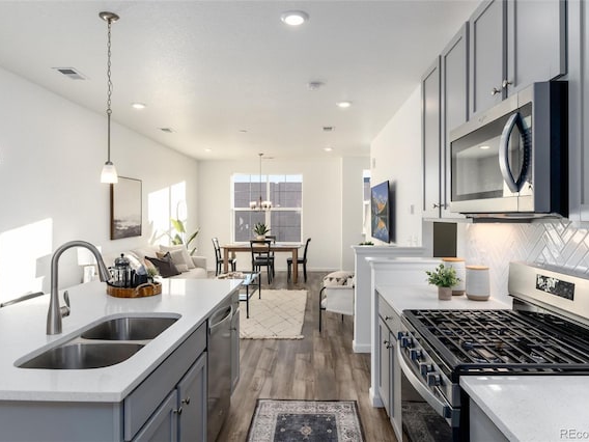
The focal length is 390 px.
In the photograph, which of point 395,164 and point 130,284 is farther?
point 395,164

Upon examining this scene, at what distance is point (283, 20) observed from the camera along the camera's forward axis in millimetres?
2510

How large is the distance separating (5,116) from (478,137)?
155 inches

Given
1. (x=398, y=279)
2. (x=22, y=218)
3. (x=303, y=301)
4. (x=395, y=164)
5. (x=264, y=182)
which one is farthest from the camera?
(x=264, y=182)

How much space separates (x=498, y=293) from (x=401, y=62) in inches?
79.6

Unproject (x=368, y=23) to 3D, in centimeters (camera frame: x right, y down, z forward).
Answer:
(49, -130, 257)

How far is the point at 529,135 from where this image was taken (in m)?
1.30

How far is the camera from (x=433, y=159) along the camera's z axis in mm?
2578

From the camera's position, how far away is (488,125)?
1.60 meters

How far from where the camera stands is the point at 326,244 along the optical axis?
30.8ft

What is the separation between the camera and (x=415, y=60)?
320 cm

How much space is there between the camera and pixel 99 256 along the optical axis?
1663 mm

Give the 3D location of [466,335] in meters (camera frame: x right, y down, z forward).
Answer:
(0.69, 0.46, 1.56)

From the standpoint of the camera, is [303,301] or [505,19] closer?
[505,19]

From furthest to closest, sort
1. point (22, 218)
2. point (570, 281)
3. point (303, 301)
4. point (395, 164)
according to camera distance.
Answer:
1. point (303, 301)
2. point (395, 164)
3. point (22, 218)
4. point (570, 281)

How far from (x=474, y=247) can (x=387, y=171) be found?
3032 millimetres

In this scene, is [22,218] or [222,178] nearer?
[22,218]

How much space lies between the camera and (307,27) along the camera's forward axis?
103 inches

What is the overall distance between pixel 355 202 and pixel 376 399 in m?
6.36

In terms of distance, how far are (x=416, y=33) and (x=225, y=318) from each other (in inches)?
91.5

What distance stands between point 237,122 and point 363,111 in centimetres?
175

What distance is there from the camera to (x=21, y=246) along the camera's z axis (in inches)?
149

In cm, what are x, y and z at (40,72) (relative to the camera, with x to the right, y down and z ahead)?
(-233, -137, 358)
